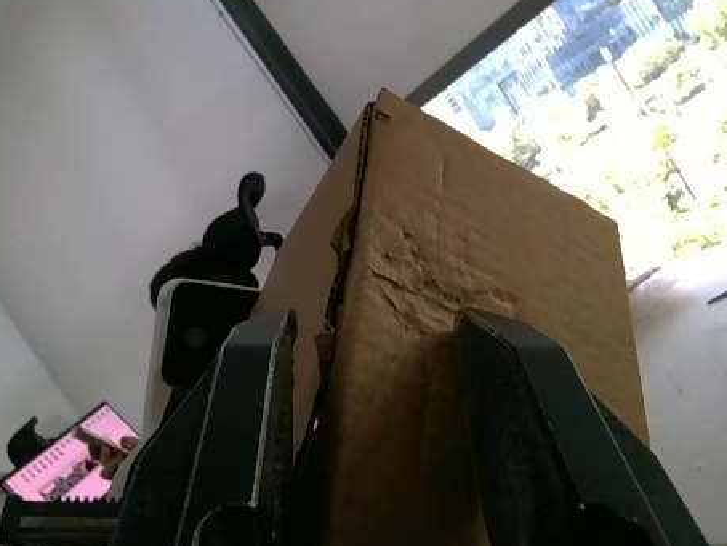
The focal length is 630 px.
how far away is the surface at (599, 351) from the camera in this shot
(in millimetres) 126mm
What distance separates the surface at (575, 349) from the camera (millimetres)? 123mm
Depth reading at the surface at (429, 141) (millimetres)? 127mm
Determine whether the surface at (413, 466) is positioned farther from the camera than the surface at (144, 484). yes
